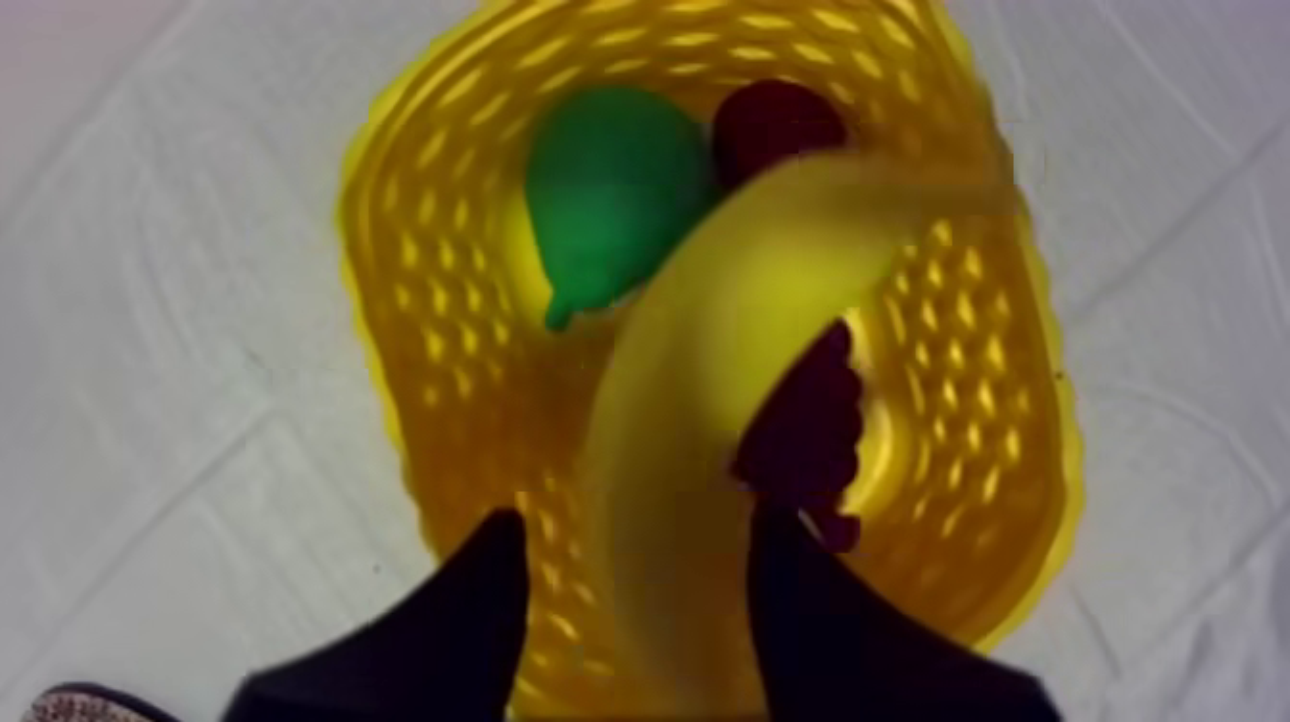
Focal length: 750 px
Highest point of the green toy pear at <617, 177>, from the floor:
6.0 cm
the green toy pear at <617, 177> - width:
6.0 cm
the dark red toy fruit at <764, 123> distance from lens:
24.2 cm
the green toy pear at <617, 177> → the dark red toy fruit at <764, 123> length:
5.7 cm
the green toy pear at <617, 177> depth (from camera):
22.5 cm
